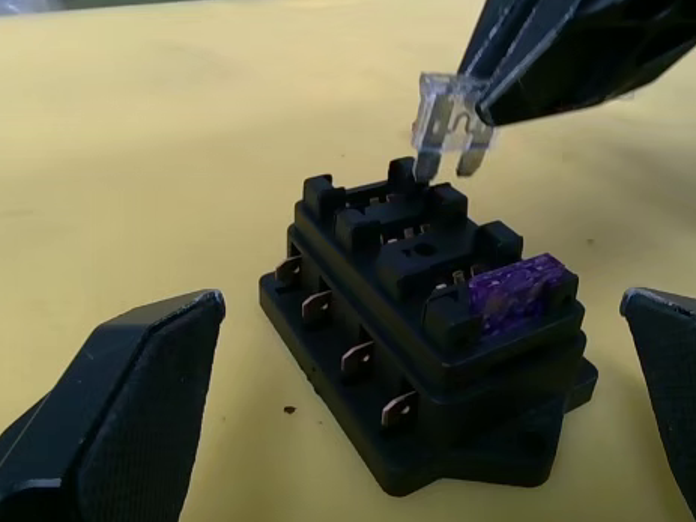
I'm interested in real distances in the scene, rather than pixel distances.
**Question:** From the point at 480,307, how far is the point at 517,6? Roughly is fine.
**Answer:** 2 in

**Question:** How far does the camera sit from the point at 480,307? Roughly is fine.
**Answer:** 4 in

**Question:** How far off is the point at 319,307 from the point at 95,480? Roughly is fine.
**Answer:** 3 in

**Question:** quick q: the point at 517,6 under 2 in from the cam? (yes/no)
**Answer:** no

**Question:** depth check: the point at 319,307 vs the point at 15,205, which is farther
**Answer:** the point at 15,205

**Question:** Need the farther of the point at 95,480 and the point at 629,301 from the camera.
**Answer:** the point at 629,301

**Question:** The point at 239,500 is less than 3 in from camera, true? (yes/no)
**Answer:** no

